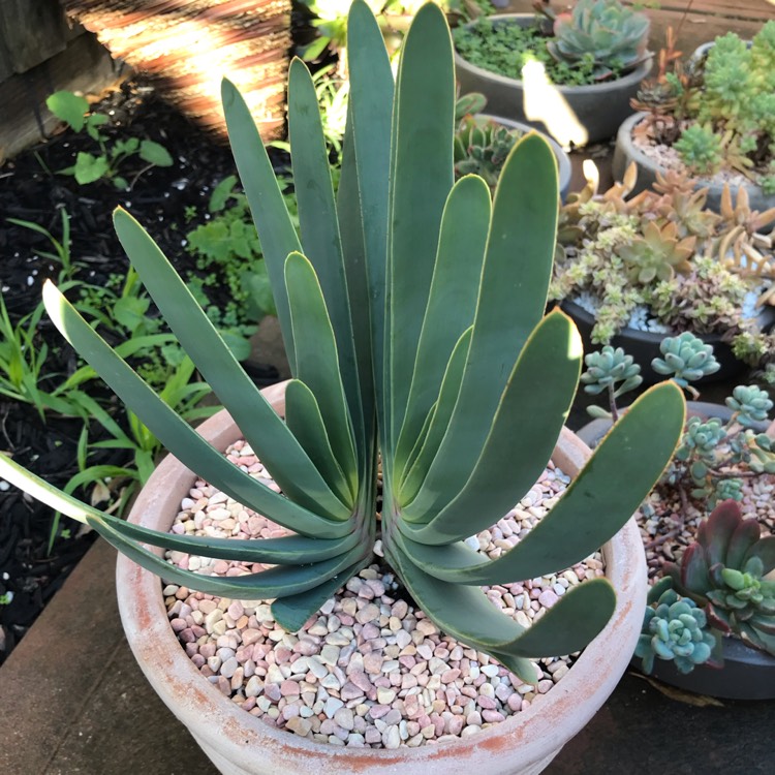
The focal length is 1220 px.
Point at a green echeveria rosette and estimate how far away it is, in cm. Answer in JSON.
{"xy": [675, 633], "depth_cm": 83.5}
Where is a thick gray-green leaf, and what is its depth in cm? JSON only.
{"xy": [322, 223], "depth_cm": 73.9}
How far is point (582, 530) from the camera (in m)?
0.596
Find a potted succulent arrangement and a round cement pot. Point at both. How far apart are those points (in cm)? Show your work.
Potted succulent arrangement: pixel (494, 143), depth ≈ 116.2 cm
Round cement pot: pixel (579, 98), depth ≈ 148.5 cm
Difference across the image ≈ 17.7 cm
Depth difference = 148.5 − 116.2 = 32.3 cm
Total distance = √(difference across the image² + depth difference²) = √(17.7² + 32.3²) = 36.8 cm
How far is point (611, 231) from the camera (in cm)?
112.1
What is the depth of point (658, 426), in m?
0.569
